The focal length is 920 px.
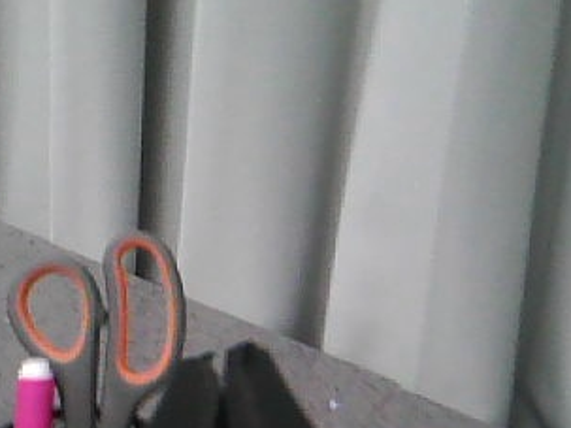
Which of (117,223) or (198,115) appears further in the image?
(117,223)

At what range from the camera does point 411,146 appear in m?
0.560

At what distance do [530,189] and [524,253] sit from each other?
0.135 ft

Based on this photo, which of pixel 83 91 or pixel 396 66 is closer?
pixel 396 66

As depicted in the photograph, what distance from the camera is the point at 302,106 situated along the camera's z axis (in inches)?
23.96

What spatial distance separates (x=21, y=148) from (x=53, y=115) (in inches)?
3.16

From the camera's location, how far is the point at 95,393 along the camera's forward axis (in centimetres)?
40.3

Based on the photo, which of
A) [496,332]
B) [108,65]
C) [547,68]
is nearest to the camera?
[547,68]

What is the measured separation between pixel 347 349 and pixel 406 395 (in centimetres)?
5.3

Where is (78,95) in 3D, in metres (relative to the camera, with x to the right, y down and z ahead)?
(-0.148, -0.085, 0.650)

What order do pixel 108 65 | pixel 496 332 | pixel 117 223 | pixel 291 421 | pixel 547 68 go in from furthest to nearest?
pixel 117 223 → pixel 108 65 → pixel 496 332 → pixel 547 68 → pixel 291 421

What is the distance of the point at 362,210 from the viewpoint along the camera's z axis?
23.61 inches

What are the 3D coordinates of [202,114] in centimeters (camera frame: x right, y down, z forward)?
(-5.6, -6.8, 61.9)

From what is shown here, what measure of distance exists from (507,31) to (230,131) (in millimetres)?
193

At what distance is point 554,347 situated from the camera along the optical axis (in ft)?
1.999

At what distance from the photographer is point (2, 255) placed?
694mm

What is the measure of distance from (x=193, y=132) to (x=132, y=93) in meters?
0.059

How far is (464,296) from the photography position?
1.899 feet

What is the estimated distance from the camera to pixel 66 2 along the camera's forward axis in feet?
2.040

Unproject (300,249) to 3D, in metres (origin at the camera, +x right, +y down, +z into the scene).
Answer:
(0.010, 0.025, 0.654)

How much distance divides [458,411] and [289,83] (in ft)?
0.774

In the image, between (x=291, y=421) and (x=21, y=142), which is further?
(x=21, y=142)

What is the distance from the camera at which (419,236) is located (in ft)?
1.885
